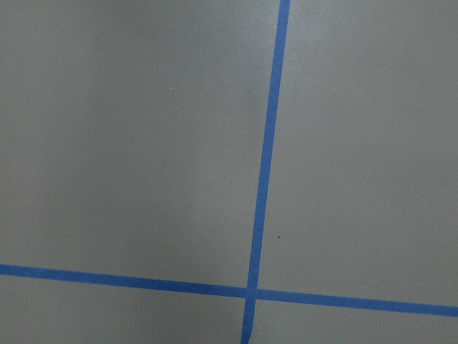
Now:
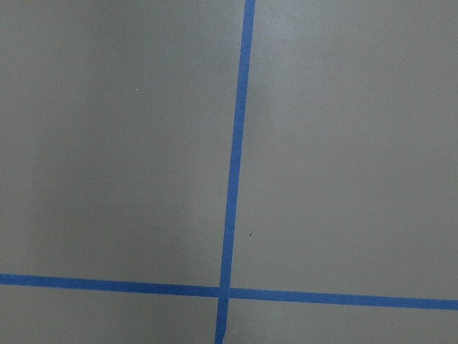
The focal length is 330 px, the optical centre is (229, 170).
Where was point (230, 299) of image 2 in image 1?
[257, 300]
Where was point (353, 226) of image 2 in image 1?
[382, 230]
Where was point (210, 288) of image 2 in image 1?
[236, 288]
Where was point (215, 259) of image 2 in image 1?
[244, 259]
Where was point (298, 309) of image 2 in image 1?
[325, 313]
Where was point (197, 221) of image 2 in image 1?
[227, 221]
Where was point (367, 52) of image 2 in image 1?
[400, 57]
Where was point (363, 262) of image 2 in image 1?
[391, 267]
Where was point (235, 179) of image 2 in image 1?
[265, 180]
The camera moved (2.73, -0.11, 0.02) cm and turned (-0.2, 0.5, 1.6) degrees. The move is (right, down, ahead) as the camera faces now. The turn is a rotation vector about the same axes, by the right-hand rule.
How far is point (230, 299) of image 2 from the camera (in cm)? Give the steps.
Same point in image 1: (257, 300)
Lens distortion: small
Without the rotation = (257, 300) rotated by (0.2, -0.5, -1.6) degrees = (258, 298)
Parallax in x = 258 − 230 = 28 px
Pixels from centre = 258 − 229 = 29 px
Depth = (focal length × move right − pixels from centre × move ahead) / parallax = (330 × 2.73 − 29 × 0.02) / 28 = (900.9 − 0.58) / 28 = 900.32 / 28 = 32.2 cm
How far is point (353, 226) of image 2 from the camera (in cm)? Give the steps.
Same point in image 1: (382, 230)
Lens distortion: small
Without the rotation = (382, 230) rotated by (0.2, -0.5, -1.6) degrees = (380, 224)
Parallax in x = 380 − 353 = 27 px
Pixels from centre = 380 − 229 = 151 px
Depth = (focal length × move right − pixels from centre × move ahead) / parallax = (330 × 2.73 − 151 × 0.02) / 27 = (900.9 − 3.02) / 27 = 897.88 / 27 = 33.3 cm
